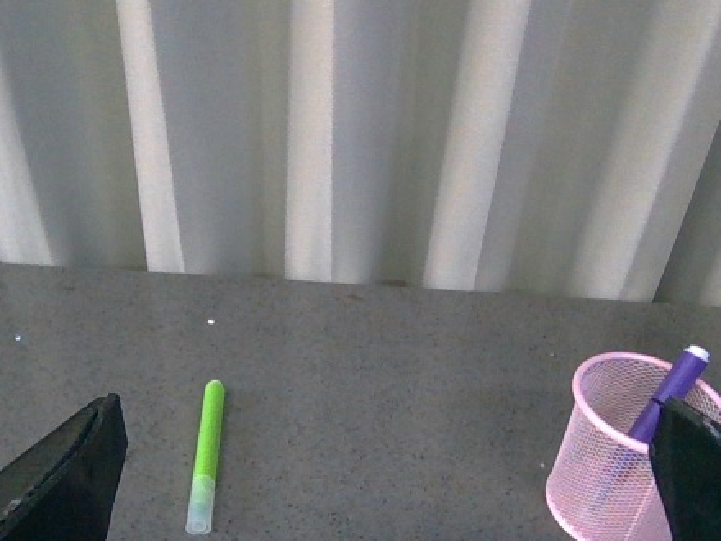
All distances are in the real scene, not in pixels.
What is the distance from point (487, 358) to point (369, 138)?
22.5cm

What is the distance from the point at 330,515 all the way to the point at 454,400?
156 mm

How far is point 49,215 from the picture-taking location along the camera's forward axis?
25.34 inches

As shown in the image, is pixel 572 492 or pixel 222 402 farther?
pixel 222 402

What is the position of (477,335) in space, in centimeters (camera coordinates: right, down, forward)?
(10.9, 6.1, 61.7)

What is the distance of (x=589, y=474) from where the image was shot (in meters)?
0.40

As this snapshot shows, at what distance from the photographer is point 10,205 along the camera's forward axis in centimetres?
62.8

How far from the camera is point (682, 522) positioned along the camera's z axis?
0.09 meters

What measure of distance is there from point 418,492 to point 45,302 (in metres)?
0.40

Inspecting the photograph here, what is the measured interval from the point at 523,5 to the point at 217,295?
376 mm

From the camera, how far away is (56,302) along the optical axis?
60.7 cm

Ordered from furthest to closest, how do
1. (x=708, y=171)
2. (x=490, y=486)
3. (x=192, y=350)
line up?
(x=708, y=171) → (x=192, y=350) → (x=490, y=486)

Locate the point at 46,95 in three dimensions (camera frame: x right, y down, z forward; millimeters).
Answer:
(-292, -163, 594)

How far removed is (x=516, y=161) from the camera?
2.017 ft

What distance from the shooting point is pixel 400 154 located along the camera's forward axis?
2.096ft

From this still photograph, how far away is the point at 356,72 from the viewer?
562 millimetres

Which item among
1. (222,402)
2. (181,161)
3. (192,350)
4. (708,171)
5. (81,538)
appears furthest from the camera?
(708,171)

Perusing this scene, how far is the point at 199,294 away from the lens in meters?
0.64

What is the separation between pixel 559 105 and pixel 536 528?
1.236 ft

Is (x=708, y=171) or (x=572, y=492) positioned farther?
(x=708, y=171)

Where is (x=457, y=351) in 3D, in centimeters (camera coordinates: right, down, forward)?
(8.7, 7.3, 59.0)

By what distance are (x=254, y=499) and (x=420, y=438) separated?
133 millimetres

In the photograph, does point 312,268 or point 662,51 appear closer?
point 662,51
